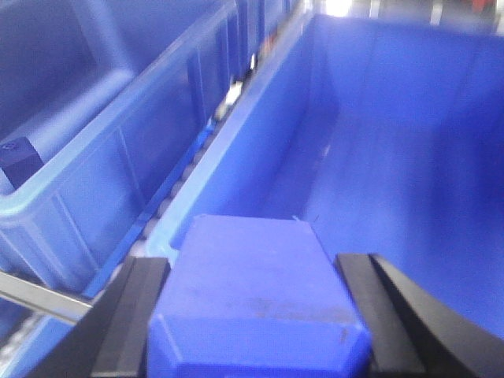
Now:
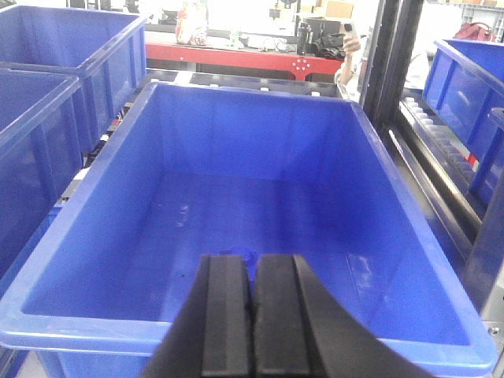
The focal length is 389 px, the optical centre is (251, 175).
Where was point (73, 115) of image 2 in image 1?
[227, 40]
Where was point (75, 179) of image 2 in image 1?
[222, 102]
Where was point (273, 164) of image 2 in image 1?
[436, 112]
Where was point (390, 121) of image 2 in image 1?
out of view
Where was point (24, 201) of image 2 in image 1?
[178, 124]
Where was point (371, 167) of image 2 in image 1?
out of view
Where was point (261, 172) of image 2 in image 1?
[419, 119]
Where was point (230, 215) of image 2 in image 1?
[374, 164]
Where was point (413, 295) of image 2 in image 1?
out of view
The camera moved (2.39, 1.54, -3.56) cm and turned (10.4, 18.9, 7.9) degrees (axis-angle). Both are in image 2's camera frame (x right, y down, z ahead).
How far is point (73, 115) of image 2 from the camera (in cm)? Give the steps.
In image 1: (227, 40)
Lens distortion: small
With the camera's turn undone = (227, 40) rotated by (-10.4, -18.9, -7.9) degrees = (80, 121)
Disparity in x = 80 - 73 = 7 px, too small to triangulate
Depth ~ 63.8 cm
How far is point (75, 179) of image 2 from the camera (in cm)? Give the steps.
In image 1: (222, 102)
Lens distortion: small
With the camera's turn undone = (222, 102) rotated by (-10.4, -18.9, -7.9) degrees = (81, 185)
Disparity in x = 81 - 75 = 6 px, too small to triangulate
Depth ~ 68.1 cm
